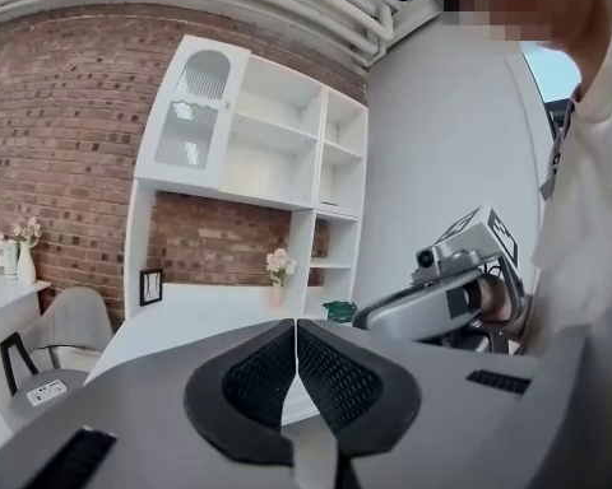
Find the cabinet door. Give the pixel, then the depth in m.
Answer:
(195, 117), 0.549 m

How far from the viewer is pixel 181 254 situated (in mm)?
859

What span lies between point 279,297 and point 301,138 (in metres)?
0.783

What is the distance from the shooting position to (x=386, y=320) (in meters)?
0.111

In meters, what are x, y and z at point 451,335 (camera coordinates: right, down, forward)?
(0.127, 0.082, 0.140)

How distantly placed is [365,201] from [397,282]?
24.57 inches

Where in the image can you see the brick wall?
(31, 129)

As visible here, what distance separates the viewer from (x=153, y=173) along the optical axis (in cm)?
50.9

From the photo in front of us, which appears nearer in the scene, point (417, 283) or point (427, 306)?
point (427, 306)

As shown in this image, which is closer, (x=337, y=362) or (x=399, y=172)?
(x=337, y=362)

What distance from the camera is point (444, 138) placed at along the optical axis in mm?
896

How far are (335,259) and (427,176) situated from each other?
2.441ft

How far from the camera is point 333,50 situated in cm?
116.2

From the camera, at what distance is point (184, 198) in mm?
832

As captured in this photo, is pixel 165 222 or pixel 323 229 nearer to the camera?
pixel 165 222

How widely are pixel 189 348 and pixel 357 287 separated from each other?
4.739ft

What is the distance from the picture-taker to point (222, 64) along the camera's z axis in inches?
21.60

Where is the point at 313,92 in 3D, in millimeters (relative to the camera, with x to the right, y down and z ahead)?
(44, -808, 845)

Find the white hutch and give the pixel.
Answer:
(273,175)

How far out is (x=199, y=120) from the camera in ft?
1.826
